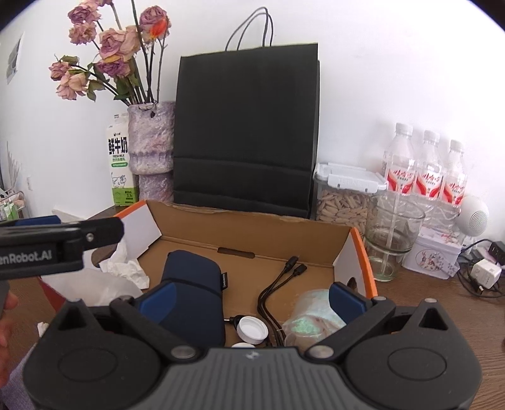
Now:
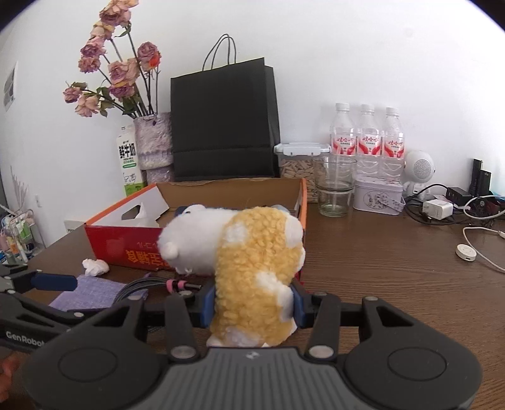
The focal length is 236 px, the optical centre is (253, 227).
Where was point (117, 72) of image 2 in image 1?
[109, 43]
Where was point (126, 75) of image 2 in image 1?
[120, 47]
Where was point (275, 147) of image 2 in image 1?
[315, 172]
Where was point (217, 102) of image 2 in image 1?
[242, 97]
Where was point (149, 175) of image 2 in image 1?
[141, 181]
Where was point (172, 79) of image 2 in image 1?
[182, 59]
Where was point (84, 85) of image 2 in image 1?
[75, 60]
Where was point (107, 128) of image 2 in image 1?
[101, 113]
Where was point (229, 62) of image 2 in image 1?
[264, 44]
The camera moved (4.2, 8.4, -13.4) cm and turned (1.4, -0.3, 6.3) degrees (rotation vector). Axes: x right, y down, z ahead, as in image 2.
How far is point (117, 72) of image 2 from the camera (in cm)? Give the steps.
Same point in image 1: (109, 43)
Lens distortion: too large to triangulate
Depth ≈ 38.2 cm
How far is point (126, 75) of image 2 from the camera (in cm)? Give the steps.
Same point in image 1: (120, 47)
Lens distortion: too large to triangulate
Depth ≈ 40.1 cm
